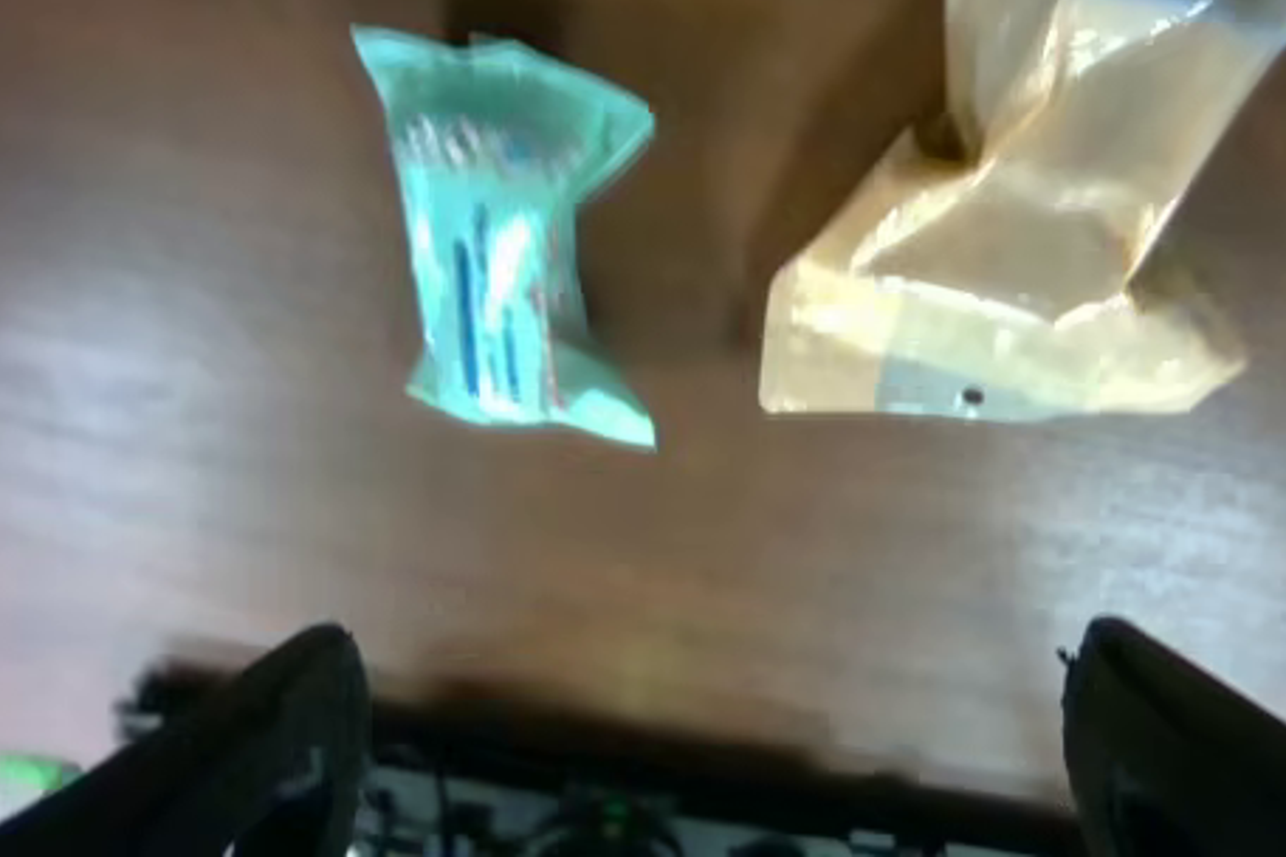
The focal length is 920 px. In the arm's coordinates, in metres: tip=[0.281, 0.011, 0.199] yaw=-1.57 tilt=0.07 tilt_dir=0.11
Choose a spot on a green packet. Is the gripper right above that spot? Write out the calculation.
Green packet: pixel (517, 133)
Where the gripper would land: (744, 202)
Gap right in the image ≈ -0.061 m
Gap up in the image ≈ 0.028 m
Image right, in the arm's axes = (cos(yaw), sin(yaw)) = (cos(-1.57), sin(-1.57)) = (0.001, -1.000)
Image up, in the arm's axes = (-sin(yaw), cos(yaw)) = (1.000, 0.001)
Move = gap right · image right + gap up · image up = -0.061 · (0.001, -1.000) + 0.028 · (1.000, 0.001) = (0.028, 0.061) m
New position = tip + move = (0.281, 0.011) + (0.028, 0.061) = (0.309, 0.072) m
Distance to move = √(0.028² + 0.061²) = 0.067 m
Lined up (within 0.02 m)? 0.067 ≥ 0.02, so no
